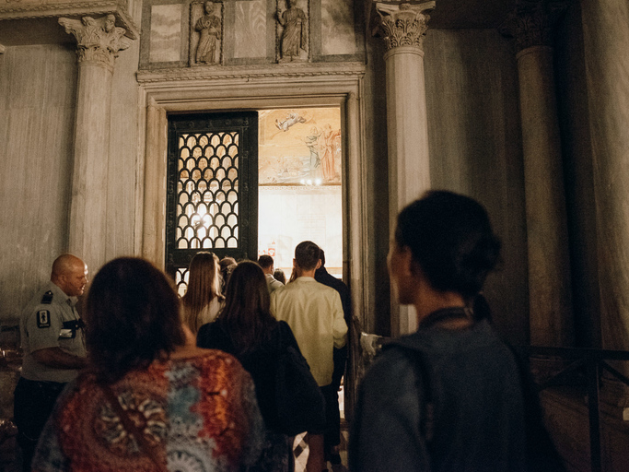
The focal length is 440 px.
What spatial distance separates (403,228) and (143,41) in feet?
19.6

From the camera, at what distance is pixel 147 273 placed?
1.37 m

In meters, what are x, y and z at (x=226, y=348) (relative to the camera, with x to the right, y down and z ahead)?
(-0.47, 0.59, 2.29)

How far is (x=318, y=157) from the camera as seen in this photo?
45.2 ft

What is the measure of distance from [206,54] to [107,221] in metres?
2.52

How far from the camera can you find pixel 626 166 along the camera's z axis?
140 inches

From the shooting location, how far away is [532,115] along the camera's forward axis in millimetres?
4987

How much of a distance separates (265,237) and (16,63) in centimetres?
866

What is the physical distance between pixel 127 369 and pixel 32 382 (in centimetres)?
199

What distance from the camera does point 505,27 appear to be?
17.7 ft

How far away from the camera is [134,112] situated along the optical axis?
5671mm

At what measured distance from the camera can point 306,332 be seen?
3.33 meters

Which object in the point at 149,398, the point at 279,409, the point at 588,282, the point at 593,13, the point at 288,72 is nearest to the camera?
the point at 149,398

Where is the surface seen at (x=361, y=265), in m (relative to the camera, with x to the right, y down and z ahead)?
(0.57, 0.36, 5.36)

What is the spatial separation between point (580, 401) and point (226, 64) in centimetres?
536

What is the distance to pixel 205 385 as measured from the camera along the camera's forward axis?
1312 millimetres

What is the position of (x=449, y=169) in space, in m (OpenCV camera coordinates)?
(1.66, -0.82, 5.41)

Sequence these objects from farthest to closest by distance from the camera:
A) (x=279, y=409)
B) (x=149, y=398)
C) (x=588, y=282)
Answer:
(x=588, y=282)
(x=279, y=409)
(x=149, y=398)

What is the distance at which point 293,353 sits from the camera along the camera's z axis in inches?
88.3

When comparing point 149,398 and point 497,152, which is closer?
point 149,398

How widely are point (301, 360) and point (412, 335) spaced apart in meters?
1.40

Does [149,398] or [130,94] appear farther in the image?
[130,94]

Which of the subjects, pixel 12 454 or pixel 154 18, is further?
pixel 154 18
